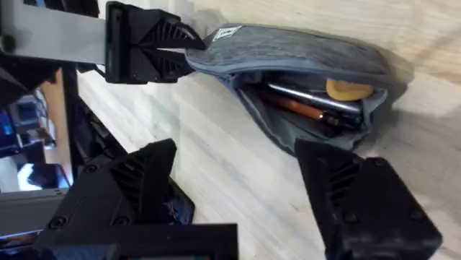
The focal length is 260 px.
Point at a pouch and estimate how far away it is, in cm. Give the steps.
Pixel: (253, 53)
Opposite edges: (277, 145), (293, 30)
Size in pixels = sqrt((293 - 277)^2 + (145 - 30)^2) = 116 px
Physical size: about 11.2 cm
Depth = focal length * physical size / size in pixels = 260 * 11.2 / 116 = 25.1 cm
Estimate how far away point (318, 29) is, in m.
0.275
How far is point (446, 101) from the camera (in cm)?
21.5
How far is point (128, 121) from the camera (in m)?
0.665
